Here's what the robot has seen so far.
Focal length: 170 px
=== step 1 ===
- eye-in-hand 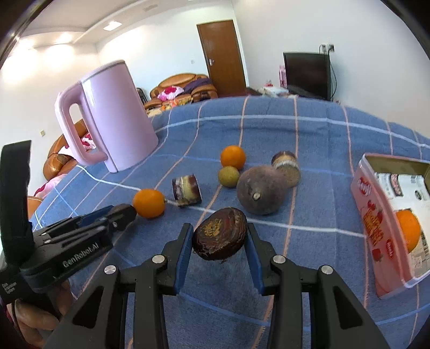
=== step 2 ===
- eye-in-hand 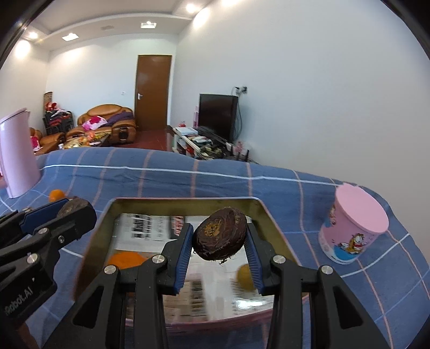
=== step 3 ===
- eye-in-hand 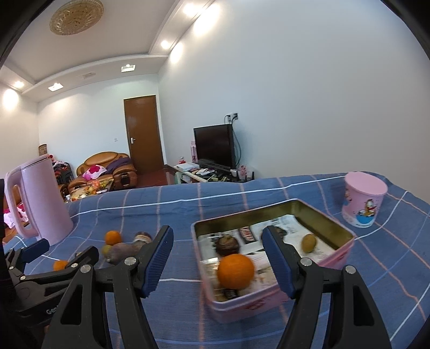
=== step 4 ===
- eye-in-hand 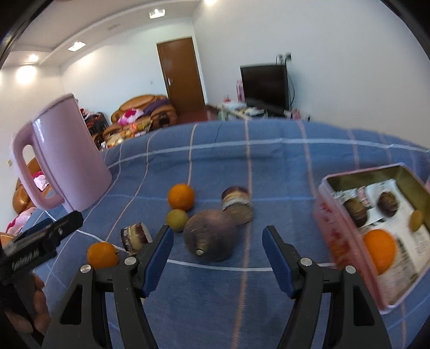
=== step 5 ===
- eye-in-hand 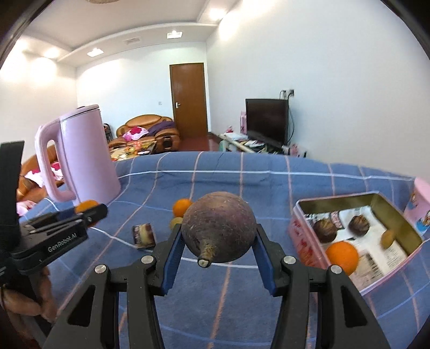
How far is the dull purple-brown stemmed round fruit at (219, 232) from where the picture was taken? I'd say 0.087 meters.
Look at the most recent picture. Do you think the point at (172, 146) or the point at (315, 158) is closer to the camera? The point at (315, 158) is the nearer one.
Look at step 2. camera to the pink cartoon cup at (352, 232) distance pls It's about 0.147 meters away.
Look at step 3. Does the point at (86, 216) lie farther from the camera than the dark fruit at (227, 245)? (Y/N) Y
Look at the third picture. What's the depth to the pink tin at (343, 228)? It's 0.176 meters away.
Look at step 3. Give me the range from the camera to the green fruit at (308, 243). Somewhere near 0.204 meters.
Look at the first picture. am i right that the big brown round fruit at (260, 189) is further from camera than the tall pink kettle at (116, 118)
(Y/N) N
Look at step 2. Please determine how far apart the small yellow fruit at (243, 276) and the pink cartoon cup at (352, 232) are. Around 0.145 meters, point to point.
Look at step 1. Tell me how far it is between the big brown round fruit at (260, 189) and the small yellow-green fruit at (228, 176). Close to 0.060 meters.
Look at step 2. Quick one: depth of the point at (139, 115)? It's roughly 3.586 meters from the lens.
